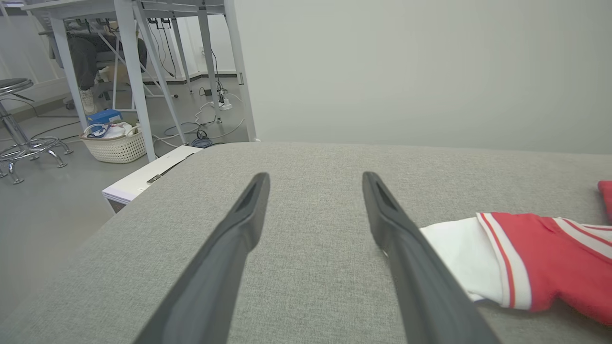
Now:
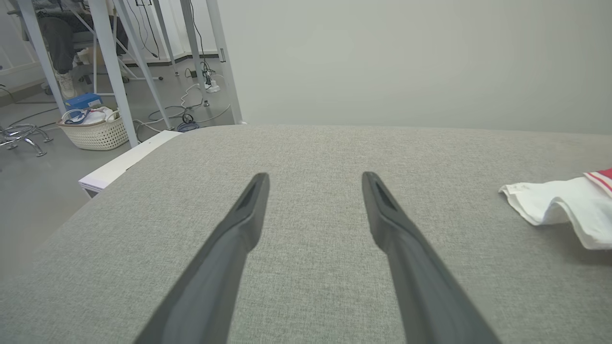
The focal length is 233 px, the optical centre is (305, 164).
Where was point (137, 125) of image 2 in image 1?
[154, 140]
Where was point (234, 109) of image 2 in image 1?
[249, 127]
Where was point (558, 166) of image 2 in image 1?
[548, 182]
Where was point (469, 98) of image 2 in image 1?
[469, 119]
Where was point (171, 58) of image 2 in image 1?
[186, 77]
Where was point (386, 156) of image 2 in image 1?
[390, 172]
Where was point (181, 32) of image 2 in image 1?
[197, 53]
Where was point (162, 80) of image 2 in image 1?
[177, 98]
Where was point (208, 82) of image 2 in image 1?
[221, 100]
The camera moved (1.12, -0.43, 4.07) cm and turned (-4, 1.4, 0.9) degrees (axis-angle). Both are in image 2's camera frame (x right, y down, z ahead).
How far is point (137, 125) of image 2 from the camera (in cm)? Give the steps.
Same point in image 1: (154, 140)
Lens distortion: small
Without the rotation = (154, 140) rotated by (4, -1.4, -0.9) degrees = (144, 125)
Shift in x = 144 − 137 = 7 px, too small to triangulate
Estimated depth ≈ 136.7 cm
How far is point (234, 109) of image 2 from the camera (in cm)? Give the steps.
Same point in image 1: (249, 127)
Lens distortion: small
Without the rotation = (249, 127) rotated by (4, -1.4, -0.9) degrees = (241, 111)
Shift in x = 241 − 234 = 7 px, too small to triangulate
Estimated depth ≈ 72.0 cm
